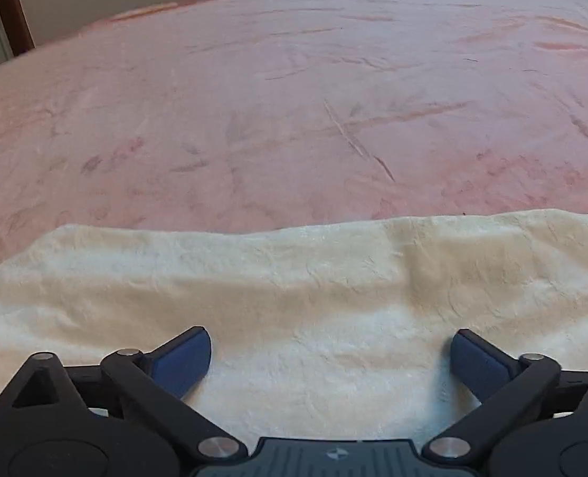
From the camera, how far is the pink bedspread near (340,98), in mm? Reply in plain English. The depth of the pink bedspread near (340,98) is 265 millimetres.
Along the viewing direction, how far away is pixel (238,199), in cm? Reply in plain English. The camera sees pixel (238,199) at a depth of 20.6 centimetres.
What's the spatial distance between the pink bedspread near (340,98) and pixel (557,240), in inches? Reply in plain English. A straight line from the pink bedspread near (340,98) to pixel (557,240) would be 6.9 inches long.
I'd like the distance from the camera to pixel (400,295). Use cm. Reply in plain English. From the viewpoint of this photo, pixel (400,295) is 13.8 centimetres away.
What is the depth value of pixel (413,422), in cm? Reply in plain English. Pixel (413,422) has a depth from the camera of 10.9 centimetres.
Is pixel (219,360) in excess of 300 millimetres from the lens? no
